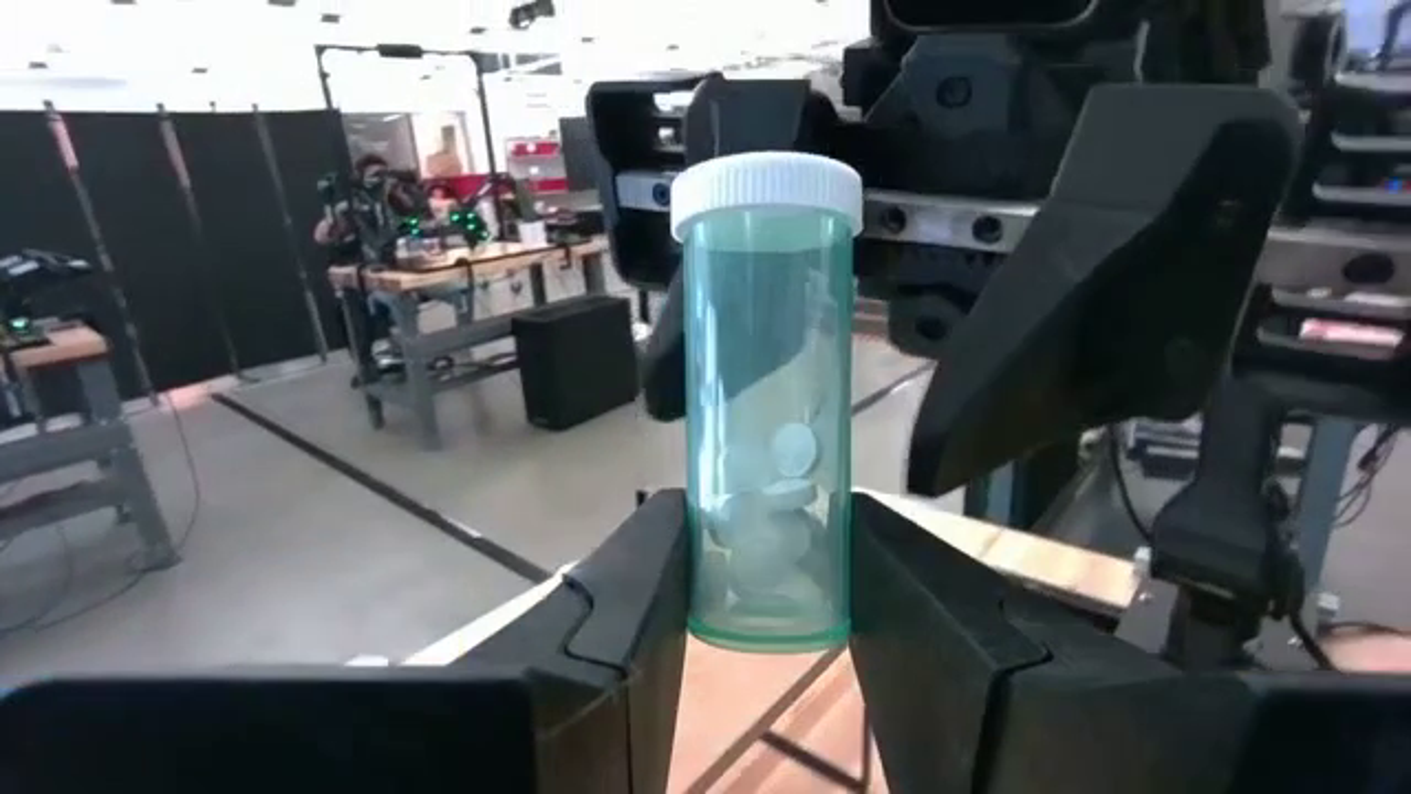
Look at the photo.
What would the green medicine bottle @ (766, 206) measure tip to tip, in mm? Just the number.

66

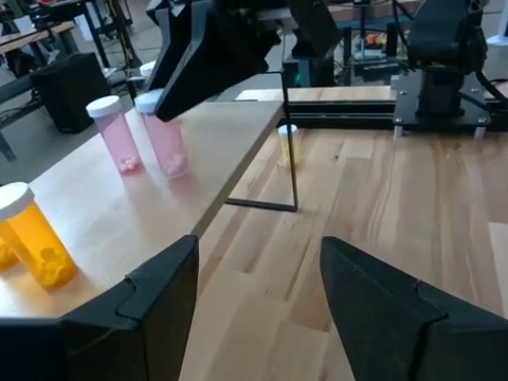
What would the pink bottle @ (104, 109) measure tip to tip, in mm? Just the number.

66

